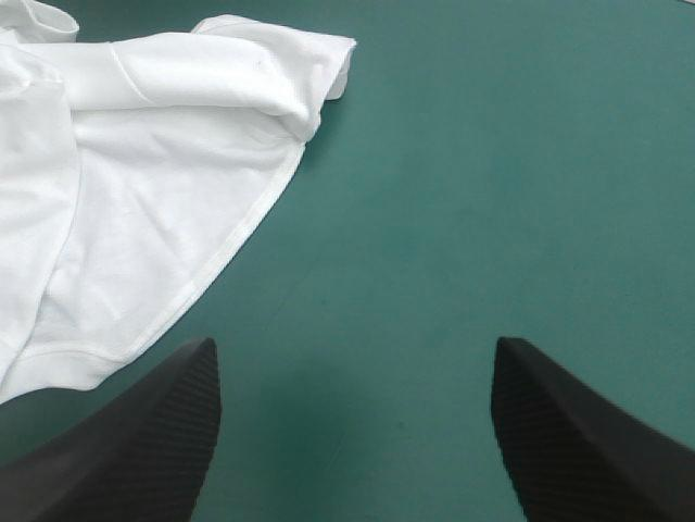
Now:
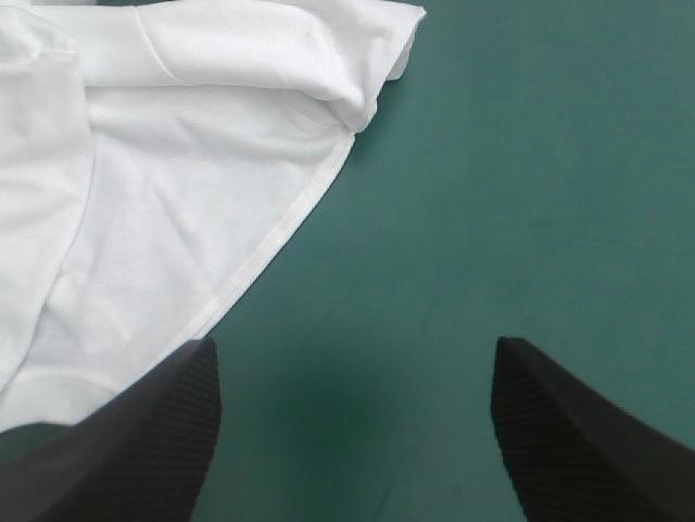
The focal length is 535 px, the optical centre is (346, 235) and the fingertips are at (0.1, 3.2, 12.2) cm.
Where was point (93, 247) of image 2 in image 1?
[84, 244]
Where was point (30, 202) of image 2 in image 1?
[27, 208]
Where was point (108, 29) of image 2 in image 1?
[88, 62]
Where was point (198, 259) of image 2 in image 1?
[175, 251]
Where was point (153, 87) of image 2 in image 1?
[130, 109]
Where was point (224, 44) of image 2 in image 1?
[189, 72]
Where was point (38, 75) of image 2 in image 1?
[30, 101]
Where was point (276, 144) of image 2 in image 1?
[237, 154]
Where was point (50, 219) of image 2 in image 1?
[45, 221]
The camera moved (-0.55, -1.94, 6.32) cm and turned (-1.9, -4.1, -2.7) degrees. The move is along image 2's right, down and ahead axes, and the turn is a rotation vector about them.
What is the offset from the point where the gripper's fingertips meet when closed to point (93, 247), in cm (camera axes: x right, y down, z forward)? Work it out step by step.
Same point in image 1: (84, 244)
Lens distortion: small
Without the rotation = (84, 244) rotated by (1.9, 4.1, 2.7) degrees = (130, 215)
Parallax in x = 130 - 93 = 37 px
Pixels from centre = 130 - 346 = -216 px
Depth = (focal length × move right - pixels from centre × move ahead) / parallax = (535 × (-0.55) - (-216) × 6.32) / 37 = (-294.25 - (-1365.12)) / 37 = 1070.87 / 37 = 28.9 cm
Right of the camera ≈ -13.5 cm
Down from the camera ≈ 0.6 cm
Offset = (right, down, depth) - fingertips = (-13.5, 0.6, 28.9) - (0.1, 3.2, 12.2) = (-13.6, -2.6, 16.7) cm
Between the fingers? no
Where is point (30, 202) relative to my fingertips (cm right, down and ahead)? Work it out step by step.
Same point in image 1: (27, 208)
Lens distortion: small
Without the rotation = (27, 208) rotated by (1.9, 4.1, 2.7) degrees = (78, 178)
Parallax in x = 78 - 30 = 48 px
Pixels from centre = 78 - 346 = -268 px
Depth = (focal length × move right - pixels from centre × move ahead) / parallax = (535 × (-0.55) - (-268) × 6.32) / 48 = (-294.25 - (-1693.76)) / 48 = 1399.51 / 48 = 29.2 cm
Right of the camera ≈ -17.0 cm
Down from the camera ≈ -1.8 cm
Offset = (right, down, depth) - fingertips = (-17.0, -1.8, 29.2) - (0.1, 3.2, 12.2) = (-17.1, -5.0, 17.0) cm
Between the fingers? no
